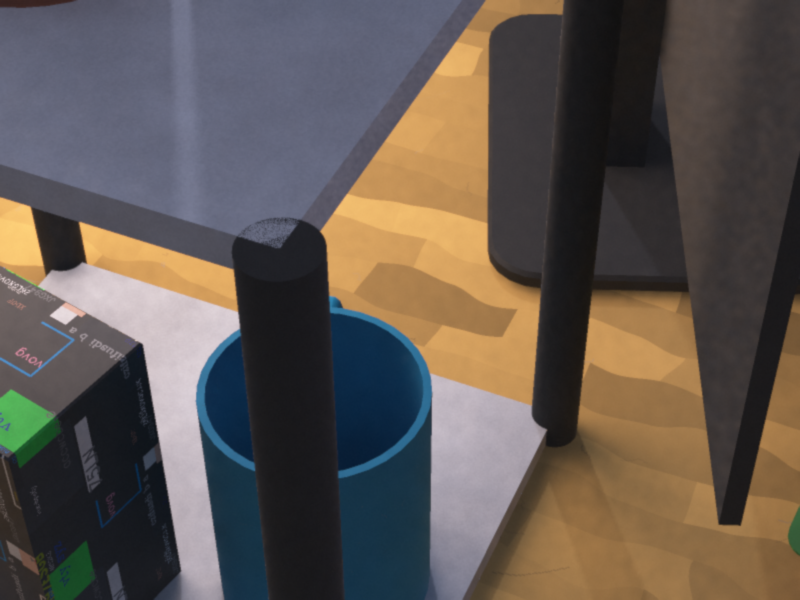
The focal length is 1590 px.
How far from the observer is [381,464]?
0.53 m

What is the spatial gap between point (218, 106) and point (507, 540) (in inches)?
12.74

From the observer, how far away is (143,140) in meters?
0.37

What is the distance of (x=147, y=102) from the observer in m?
0.38

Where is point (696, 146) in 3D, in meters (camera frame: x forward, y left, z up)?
(0.646, -0.120, 0.062)

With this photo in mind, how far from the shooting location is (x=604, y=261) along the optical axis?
0.76 metres

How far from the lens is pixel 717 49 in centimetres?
59.9

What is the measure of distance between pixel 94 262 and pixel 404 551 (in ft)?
0.90

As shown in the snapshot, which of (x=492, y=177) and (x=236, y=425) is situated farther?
(x=492, y=177)

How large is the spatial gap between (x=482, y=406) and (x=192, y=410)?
0.13 meters

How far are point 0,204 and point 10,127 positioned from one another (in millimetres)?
448

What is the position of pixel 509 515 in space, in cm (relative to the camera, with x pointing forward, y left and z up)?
(66.2, -4.5, -8.9)

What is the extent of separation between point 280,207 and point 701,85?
1.070 ft

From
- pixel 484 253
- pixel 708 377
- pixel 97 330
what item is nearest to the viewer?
pixel 97 330

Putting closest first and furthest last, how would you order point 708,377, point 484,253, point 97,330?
point 97,330
point 708,377
point 484,253

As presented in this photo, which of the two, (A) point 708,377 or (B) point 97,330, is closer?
(B) point 97,330

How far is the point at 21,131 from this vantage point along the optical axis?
1.224 ft

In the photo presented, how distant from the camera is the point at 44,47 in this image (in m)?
0.40

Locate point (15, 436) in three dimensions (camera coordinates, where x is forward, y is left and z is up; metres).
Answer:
(0.510, 0.123, -0.044)

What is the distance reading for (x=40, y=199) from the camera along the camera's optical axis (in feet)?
1.20

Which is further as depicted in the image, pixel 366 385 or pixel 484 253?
pixel 484 253

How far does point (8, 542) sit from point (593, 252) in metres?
0.24

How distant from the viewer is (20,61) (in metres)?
0.39
